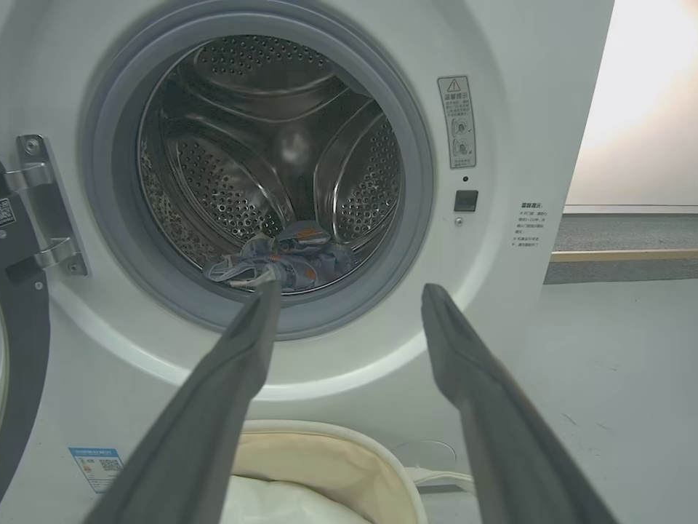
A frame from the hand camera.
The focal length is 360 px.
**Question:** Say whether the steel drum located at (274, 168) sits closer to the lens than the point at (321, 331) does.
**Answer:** Nope

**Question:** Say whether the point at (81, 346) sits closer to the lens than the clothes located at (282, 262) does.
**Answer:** Yep

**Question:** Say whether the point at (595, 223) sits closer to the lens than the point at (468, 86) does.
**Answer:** Nope

